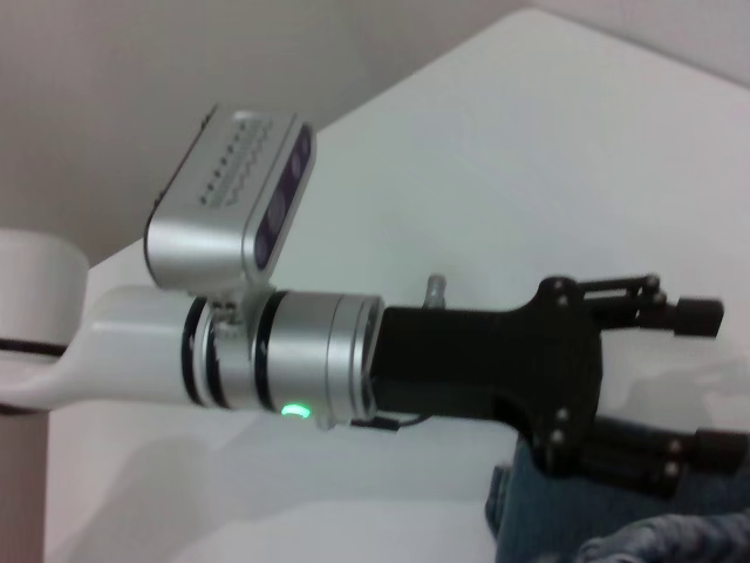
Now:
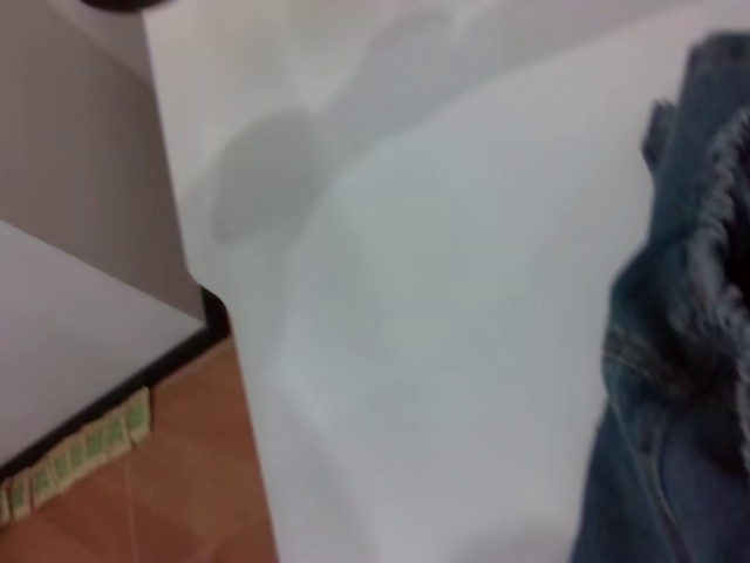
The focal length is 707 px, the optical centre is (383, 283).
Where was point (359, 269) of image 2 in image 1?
out of view
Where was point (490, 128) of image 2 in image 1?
[368, 485]
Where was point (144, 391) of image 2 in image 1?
out of view
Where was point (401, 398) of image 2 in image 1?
out of view
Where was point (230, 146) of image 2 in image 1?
[117, 480]
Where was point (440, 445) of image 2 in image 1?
out of view
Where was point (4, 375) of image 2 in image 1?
out of view
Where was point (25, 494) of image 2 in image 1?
out of view
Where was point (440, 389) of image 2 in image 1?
out of view
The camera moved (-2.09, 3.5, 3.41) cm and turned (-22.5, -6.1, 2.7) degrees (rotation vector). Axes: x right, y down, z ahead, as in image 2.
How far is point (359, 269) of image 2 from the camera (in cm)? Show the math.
Same point in image 1: out of view, so can't triangulate
Depth by eye ≈ 39.4 cm
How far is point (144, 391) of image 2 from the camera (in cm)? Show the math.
Same point in image 1: out of view, so can't triangulate
Depth by eye ≈ 144.6 cm
